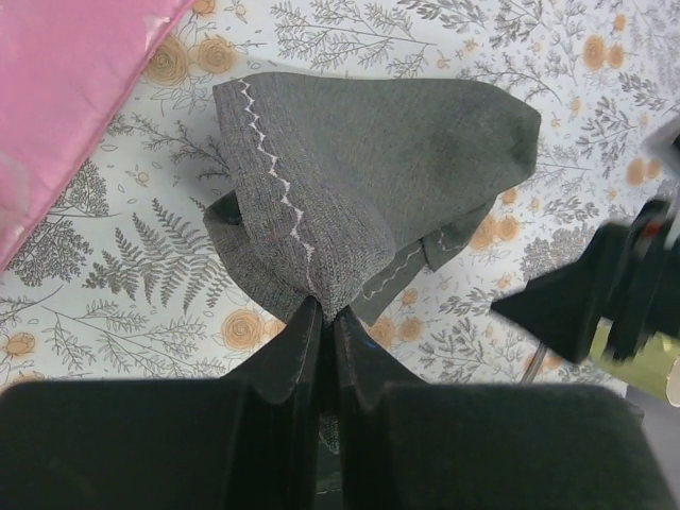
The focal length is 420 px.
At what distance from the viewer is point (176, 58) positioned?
1.073 feet

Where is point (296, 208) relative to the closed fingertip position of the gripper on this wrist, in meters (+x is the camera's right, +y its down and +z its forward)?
(-0.012, -0.037, 0.010)

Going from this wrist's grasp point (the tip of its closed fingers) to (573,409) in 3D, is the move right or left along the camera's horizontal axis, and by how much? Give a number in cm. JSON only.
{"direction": "right", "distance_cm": 2.0}

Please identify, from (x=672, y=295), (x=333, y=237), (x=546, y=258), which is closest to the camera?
(x=333, y=237)

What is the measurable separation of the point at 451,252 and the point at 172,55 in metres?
0.333

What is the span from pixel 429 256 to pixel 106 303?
317 mm

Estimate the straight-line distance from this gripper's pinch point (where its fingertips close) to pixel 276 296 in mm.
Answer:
23

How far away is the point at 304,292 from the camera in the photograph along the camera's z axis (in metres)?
0.147

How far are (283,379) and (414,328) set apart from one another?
1.348 ft

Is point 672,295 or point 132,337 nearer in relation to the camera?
point 672,295

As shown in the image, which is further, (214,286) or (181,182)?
(214,286)

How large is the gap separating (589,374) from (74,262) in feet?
2.229

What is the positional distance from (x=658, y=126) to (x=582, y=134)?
155mm

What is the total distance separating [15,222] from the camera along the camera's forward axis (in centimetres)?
29.2

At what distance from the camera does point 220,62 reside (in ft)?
1.117

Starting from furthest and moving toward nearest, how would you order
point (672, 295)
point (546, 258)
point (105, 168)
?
point (546, 258) → point (105, 168) → point (672, 295)

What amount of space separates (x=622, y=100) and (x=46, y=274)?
67.5cm

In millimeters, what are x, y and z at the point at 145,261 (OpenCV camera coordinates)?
(-156, 2, 346)

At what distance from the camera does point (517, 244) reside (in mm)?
511

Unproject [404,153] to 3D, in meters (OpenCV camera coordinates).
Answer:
(0.067, -0.097, 0.385)

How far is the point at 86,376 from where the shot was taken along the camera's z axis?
34.4 cm

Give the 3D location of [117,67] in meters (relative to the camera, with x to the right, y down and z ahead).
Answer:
(-0.155, -0.138, 0.298)

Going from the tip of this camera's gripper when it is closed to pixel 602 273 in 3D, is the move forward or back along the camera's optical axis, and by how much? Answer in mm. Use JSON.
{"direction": "forward", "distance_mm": 106}

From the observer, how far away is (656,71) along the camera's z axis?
0.553 meters

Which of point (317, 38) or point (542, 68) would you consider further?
point (542, 68)

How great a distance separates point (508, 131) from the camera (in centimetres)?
41.6

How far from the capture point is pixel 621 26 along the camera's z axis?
51.2cm
